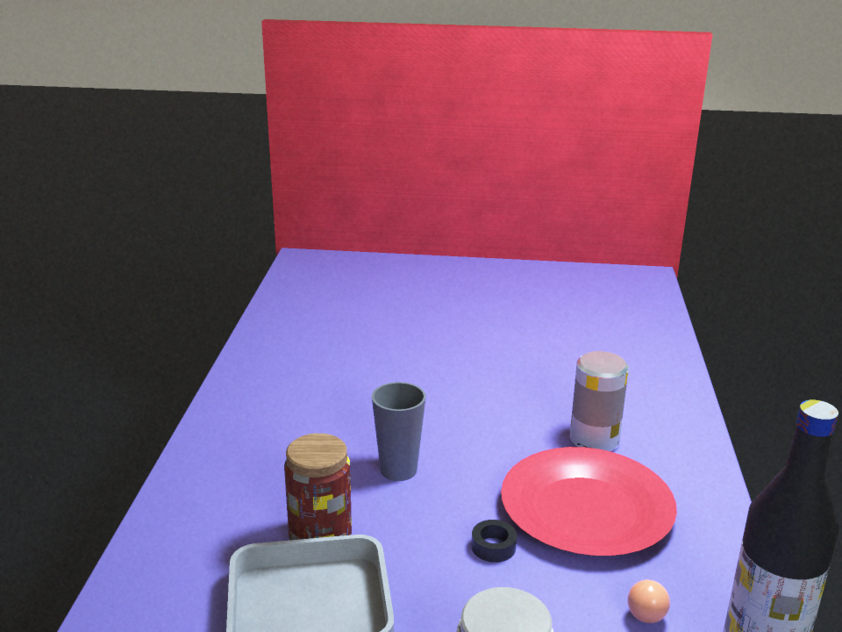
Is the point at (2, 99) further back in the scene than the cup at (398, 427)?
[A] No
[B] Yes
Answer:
[B]
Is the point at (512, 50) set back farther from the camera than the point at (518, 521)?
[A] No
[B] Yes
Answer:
[B]
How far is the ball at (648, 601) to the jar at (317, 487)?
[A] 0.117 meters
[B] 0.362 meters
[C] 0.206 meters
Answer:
[B]
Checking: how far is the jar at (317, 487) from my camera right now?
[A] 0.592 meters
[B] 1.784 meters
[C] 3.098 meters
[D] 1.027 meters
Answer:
[D]
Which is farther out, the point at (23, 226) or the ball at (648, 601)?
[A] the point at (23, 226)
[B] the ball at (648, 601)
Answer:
[A]
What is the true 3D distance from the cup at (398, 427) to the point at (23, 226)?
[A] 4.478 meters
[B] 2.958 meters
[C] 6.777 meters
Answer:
[B]
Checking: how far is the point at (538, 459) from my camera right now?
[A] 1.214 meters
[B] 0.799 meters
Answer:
[A]
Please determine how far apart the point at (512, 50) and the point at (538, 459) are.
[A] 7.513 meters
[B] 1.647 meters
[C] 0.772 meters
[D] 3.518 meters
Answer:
[C]
